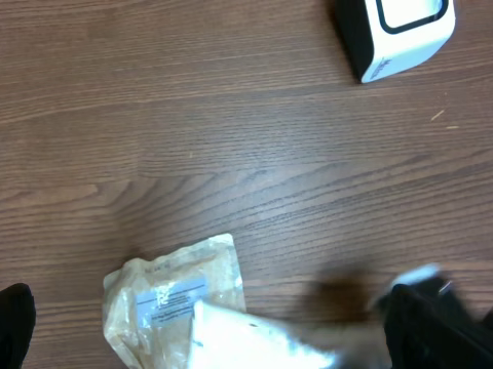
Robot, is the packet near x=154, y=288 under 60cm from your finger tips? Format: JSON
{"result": true}

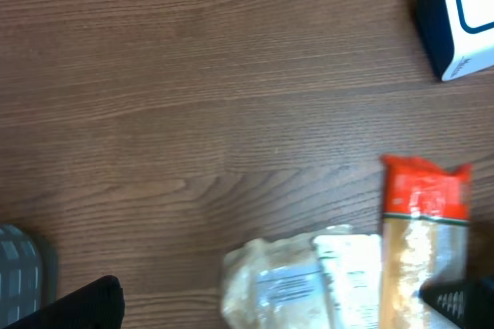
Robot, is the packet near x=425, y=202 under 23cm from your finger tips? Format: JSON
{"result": false}

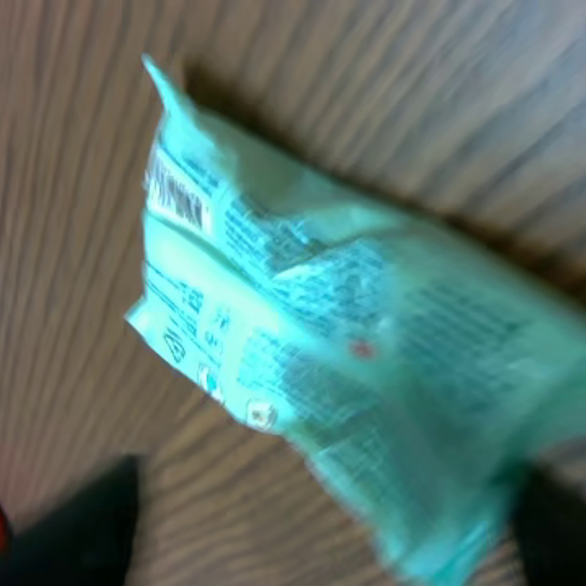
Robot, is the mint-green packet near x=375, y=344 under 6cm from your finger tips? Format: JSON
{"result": true}

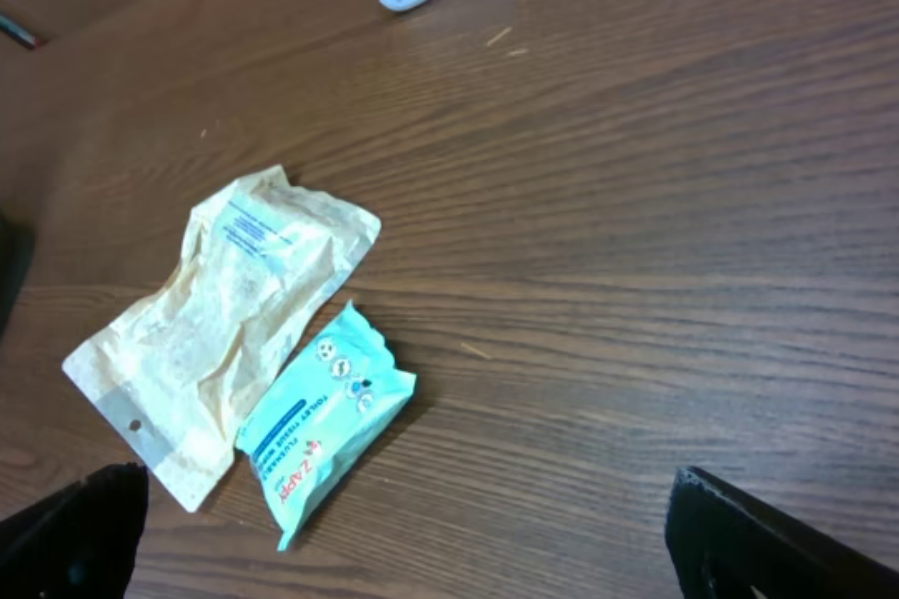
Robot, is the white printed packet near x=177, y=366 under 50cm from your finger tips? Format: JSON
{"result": true}

